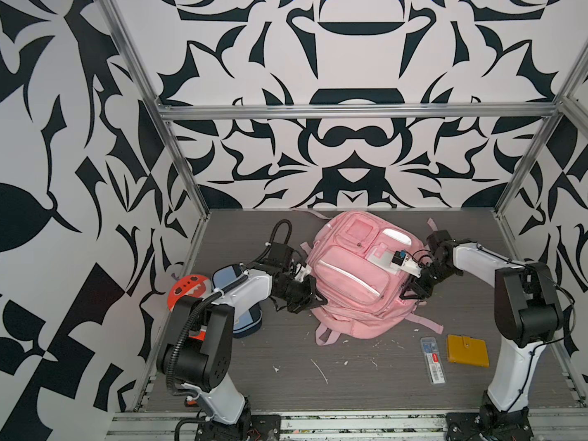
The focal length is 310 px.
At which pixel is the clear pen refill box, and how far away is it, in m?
(429, 344), 0.883 m
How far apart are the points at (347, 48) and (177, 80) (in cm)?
49.4
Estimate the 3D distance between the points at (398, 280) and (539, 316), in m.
0.462
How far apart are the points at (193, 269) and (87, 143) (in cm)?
49.7
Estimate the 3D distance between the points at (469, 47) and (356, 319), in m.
0.801
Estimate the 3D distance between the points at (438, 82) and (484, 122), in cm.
21.9
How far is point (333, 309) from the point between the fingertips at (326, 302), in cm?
3.5
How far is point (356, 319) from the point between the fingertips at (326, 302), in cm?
10.0
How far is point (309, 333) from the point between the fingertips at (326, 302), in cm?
11.0
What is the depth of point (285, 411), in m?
0.793
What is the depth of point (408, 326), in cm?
93.6
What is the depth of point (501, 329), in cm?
57.5
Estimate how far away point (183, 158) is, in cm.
109.4
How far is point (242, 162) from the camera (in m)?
1.127
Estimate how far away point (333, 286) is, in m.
0.904
